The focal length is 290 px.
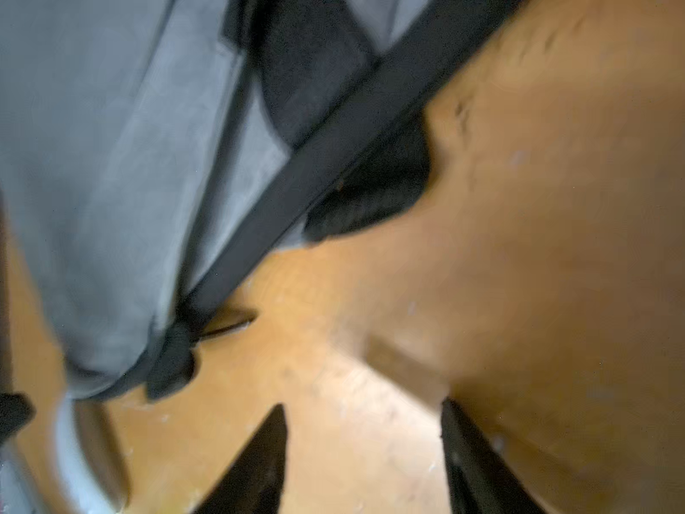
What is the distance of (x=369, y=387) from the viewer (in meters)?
0.108

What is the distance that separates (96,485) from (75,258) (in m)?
0.168

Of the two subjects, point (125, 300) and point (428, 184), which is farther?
point (125, 300)

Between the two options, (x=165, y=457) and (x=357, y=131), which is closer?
(x=357, y=131)

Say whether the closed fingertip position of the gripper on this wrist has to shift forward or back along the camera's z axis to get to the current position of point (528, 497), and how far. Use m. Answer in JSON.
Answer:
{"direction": "back", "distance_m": 0.037}

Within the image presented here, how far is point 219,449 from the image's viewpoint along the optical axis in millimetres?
164

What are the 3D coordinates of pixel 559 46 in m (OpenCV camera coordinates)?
(0.055, -0.049, 0.070)

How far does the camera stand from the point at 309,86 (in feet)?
0.285

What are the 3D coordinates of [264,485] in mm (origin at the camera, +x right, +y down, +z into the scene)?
(-20, 55, 75)

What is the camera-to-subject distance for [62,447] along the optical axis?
248 millimetres

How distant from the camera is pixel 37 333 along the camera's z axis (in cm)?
33.5

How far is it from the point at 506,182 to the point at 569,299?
33mm

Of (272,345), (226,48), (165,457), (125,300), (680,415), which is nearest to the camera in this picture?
(680,415)

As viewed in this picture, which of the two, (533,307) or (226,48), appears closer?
(533,307)

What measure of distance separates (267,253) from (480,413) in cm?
9.0

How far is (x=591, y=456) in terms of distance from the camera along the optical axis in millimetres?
74

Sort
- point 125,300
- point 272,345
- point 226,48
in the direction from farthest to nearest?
1. point 125,300
2. point 272,345
3. point 226,48

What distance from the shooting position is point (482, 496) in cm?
6.4

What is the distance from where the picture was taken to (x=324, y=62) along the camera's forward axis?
8.3 cm

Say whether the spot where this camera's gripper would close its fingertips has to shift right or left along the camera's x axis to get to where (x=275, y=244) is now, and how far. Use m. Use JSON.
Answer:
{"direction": "left", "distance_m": 0.030}

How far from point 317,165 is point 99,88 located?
13.5 cm

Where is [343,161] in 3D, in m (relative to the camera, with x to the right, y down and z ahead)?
(0.000, -0.028, 0.090)

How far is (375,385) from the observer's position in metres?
0.107

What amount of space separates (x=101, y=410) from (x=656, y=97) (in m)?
0.368

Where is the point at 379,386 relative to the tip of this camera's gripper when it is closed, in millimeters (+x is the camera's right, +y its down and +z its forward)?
(10, -6, 11)

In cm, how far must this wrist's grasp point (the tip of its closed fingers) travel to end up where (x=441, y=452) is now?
3.1

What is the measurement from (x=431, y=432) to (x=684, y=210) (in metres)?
0.087
